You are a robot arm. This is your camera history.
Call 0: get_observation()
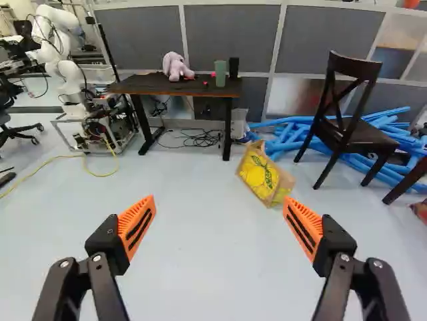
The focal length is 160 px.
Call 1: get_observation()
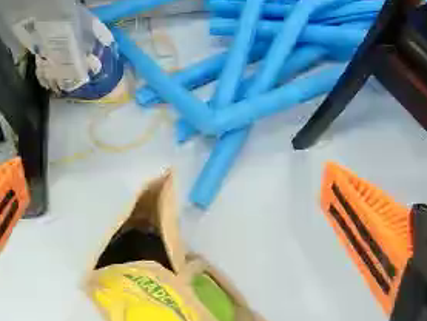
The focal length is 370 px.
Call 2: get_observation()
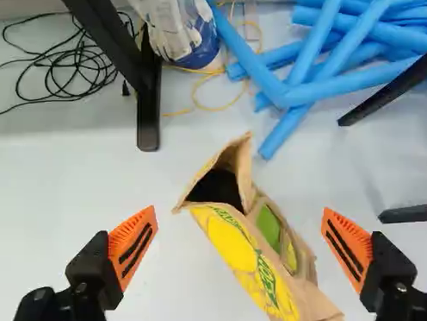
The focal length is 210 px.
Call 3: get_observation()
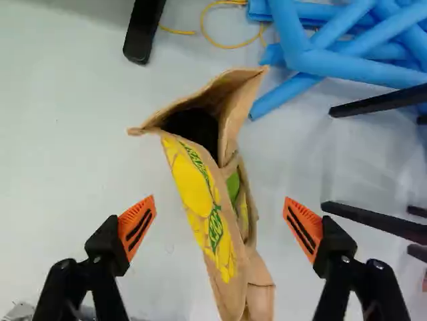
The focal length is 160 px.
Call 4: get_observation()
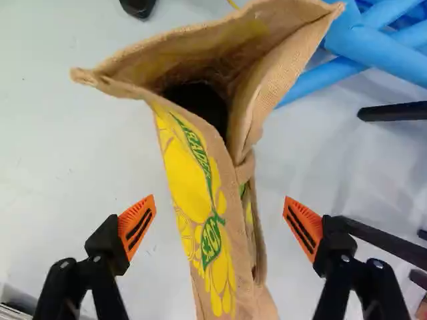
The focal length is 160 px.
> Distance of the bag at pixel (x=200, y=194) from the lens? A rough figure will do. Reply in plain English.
0.3 m.
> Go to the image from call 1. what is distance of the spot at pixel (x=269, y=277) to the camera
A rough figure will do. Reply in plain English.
Close to 0.9 m.
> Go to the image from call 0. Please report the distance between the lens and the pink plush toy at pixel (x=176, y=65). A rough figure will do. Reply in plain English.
Roughly 1.3 m from the viewpoint.
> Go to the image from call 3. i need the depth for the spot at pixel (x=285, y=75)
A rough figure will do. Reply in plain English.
About 0.5 m from the camera.
